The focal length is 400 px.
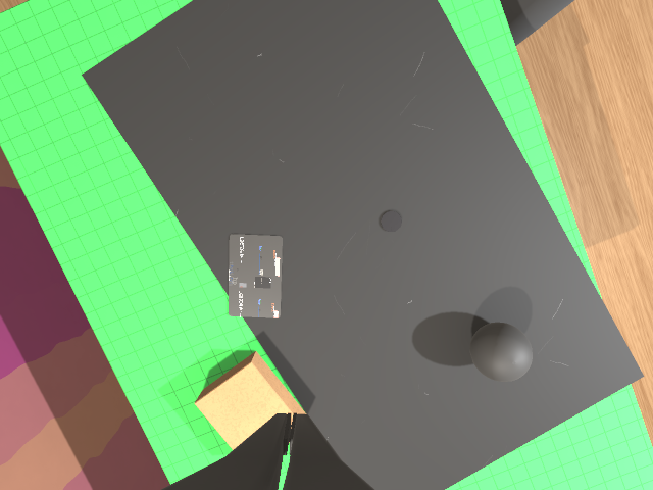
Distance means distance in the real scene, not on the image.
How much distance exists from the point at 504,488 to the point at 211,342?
14.17 inches

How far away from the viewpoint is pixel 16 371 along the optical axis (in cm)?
52.5

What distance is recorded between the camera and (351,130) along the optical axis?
0.398 m

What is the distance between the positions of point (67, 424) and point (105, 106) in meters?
0.452

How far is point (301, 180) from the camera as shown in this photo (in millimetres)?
403

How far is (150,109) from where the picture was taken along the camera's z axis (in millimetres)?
394

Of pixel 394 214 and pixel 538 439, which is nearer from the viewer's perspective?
pixel 394 214

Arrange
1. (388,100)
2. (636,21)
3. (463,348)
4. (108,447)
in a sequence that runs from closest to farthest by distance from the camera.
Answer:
1. (388,100)
2. (463,348)
3. (108,447)
4. (636,21)

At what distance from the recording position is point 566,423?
0.437 meters

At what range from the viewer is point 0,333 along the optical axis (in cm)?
52.4

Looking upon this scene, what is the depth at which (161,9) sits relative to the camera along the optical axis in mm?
384

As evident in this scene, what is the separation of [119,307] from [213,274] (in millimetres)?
105

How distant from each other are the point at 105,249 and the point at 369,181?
0.278 metres

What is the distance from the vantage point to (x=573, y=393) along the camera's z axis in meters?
0.433

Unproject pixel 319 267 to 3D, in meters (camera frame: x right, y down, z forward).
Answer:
(-0.007, 0.024, 0.414)

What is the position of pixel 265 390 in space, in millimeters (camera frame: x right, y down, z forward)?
(-60, 144, 398)

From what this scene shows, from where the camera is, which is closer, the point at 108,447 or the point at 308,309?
the point at 308,309
